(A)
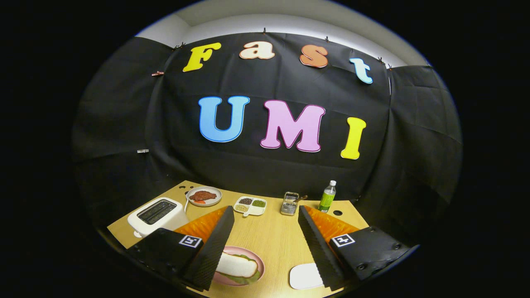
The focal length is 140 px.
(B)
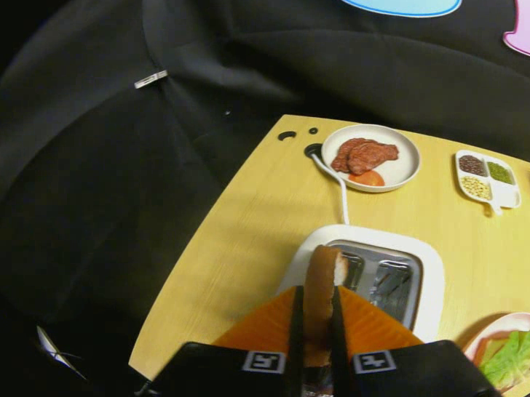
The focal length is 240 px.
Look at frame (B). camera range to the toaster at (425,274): 13.8 centimetres
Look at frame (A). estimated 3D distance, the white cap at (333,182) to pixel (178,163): 100.7 centimetres
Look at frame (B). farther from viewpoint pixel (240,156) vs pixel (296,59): Pixel (240,156)
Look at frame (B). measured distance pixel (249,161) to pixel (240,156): 34.8 centimetres
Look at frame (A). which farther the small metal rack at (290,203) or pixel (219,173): Pixel (219,173)
